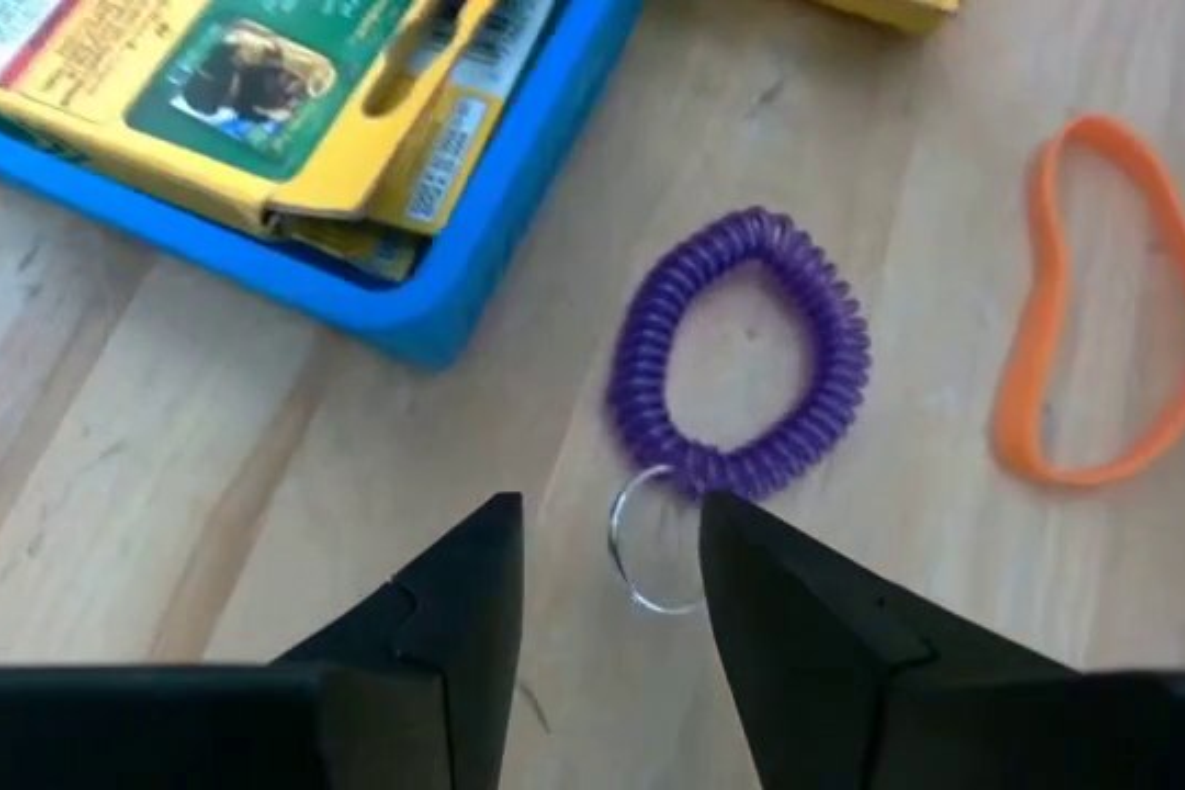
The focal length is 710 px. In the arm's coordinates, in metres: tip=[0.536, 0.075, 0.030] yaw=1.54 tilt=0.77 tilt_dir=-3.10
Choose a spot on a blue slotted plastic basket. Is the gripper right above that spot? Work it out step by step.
Blue slotted plastic basket: at (396, 310)
Spot straight below the gripper: (606, 542)
Gap right in the image ≈ -0.024 m
Gap up in the image ≈ 0.015 m
Image right, in the arm's axes = (cos(yaw), sin(yaw)) = (cos(1.54), sin(1.54)) = (0.031, 1.000)
Image up, in the arm's axes = (-sin(yaw), cos(yaw)) = (-1.000, 0.031)
Move = gap right × image right + gap up × image up = -0.024 × (0.031, 1.000) + 0.015 × (-1.000, 0.031) = (-0.016, -0.024) m
Target = tip + move = (0.536, 0.075) + (-0.016, -0.024) = (0.520, 0.051) m
Length of the move = √((-0.016)² + (-0.024)²) = 0.029 m
Lined up (within 0.02 m)? 0.029 ≥ 0.02, so no
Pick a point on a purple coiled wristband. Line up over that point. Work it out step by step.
Purple coiled wristband: at (740, 354)
Spot straight below the gripper: (606, 542)
Gap right in the image ≈ 0.026 m
Gap up in the image ≈ 0.035 m
Image right, in the arm's axes = (cos(yaw), sin(yaw)) = (cos(1.54), sin(1.54)) = (0.031, 1.000)
Image up, in the arm's axes = (-sin(yaw), cos(yaw)) = (-1.000, 0.031)
Move = gap right × image right + gap up × image up = 0.026 × (0.031, 1.000) + 0.035 × (-1.000, 0.031) = (-0.034, 0.027) m
Target = tip + move = (0.536, 0.075) + (-0.034, 0.027) = (0.502, 0.102) m
Length of the move = √((-0.034)² + 0.027²) = 0.043 m
Already lined up (within 0.02 m)? 0.043 ≥ 0.02, so no
